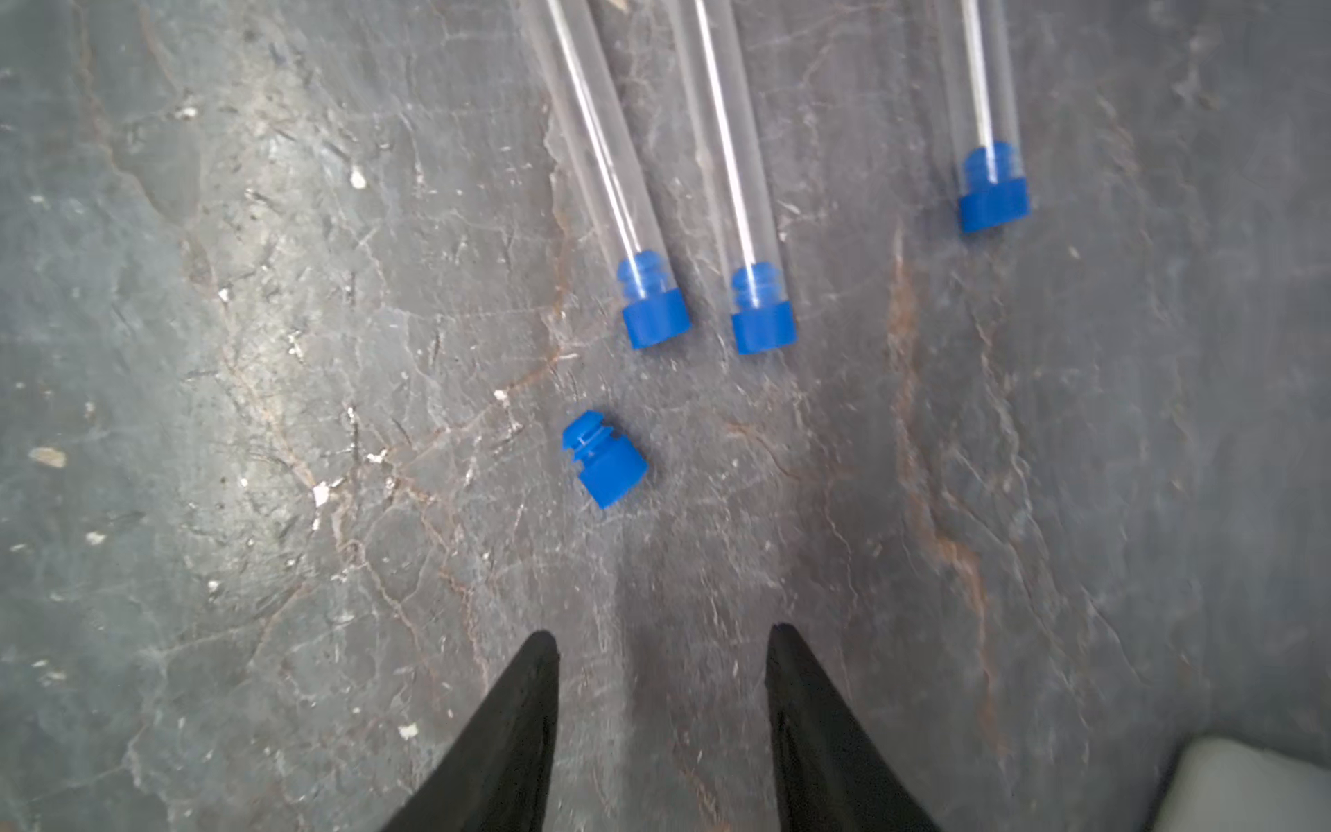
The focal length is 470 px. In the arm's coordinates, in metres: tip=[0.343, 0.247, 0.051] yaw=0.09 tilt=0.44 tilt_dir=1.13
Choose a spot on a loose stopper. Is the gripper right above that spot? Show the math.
Loose stopper: pixel (604, 461)
Going straight down, the gripper lands at: (626, 580)
Gap right in the picture ≈ -0.008 m
Gap up in the picture ≈ 0.036 m
Picture right, in the arm's axes = (cos(yaw), sin(yaw)) = (cos(0.09), sin(0.09)) = (0.996, 0.090)
Picture up, in the arm's axes = (-sin(yaw), cos(yaw)) = (-0.090, 0.996)
Move = gap right × picture right + gap up × picture up = -0.008 × (0.996, 0.090) + 0.036 × (-0.090, 0.996) = (-0.011, 0.035) m
Target = tip + move = (0.343, 0.247) + (-0.011, 0.035) = (0.332, 0.282) m
Distance to move = √((-0.011)² + 0.035²) = 0.037 m
Lined up (within 0.02 m)? 0.037 ≥ 0.02, so no
